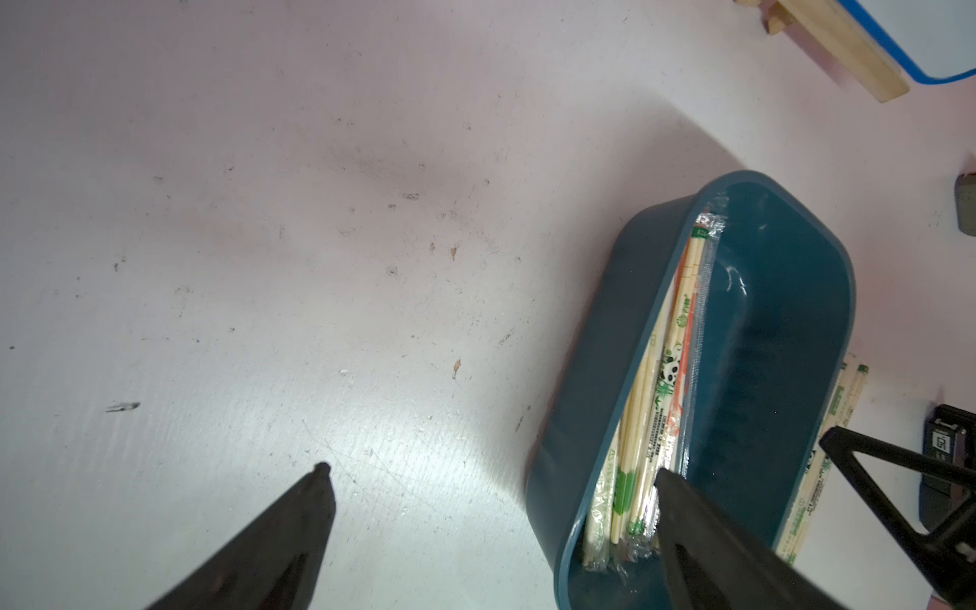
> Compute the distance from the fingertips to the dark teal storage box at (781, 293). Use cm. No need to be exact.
27 cm
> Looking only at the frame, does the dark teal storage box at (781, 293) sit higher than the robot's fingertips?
yes
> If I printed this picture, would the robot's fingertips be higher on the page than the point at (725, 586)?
yes
